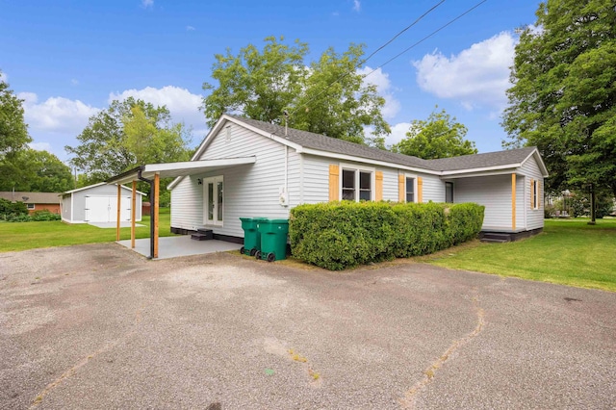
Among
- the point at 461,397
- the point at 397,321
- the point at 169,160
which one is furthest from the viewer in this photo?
the point at 169,160

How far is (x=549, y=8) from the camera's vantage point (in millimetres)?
15820

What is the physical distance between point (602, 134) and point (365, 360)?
1529 centimetres

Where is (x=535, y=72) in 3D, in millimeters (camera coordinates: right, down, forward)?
(12861, -7477, 16578)

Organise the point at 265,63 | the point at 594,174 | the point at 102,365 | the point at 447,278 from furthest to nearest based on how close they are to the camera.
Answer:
the point at 265,63, the point at 594,174, the point at 447,278, the point at 102,365

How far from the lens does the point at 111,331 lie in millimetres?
3363

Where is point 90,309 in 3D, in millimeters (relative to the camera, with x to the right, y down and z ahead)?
(-3025, 1456, 4090)

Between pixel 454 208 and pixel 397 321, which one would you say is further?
pixel 454 208

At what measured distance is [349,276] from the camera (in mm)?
6043

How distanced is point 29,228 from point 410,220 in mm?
22527

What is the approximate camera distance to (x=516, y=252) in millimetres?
9031

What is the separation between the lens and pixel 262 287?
17.0 ft

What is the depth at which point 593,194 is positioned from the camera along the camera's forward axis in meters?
18.8

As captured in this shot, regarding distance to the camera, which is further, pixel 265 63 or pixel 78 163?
pixel 78 163

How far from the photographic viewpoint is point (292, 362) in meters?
2.67

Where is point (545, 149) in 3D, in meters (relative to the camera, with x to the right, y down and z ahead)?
(13.10, -3.06, 16.20)

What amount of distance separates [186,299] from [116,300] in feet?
3.43

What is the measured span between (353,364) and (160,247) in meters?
8.93

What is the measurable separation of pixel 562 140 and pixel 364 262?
45.0 ft

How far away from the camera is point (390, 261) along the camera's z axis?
24.9ft

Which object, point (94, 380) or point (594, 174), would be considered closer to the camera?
point (94, 380)

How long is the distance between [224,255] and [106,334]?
206 inches

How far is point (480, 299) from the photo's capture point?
4.51m
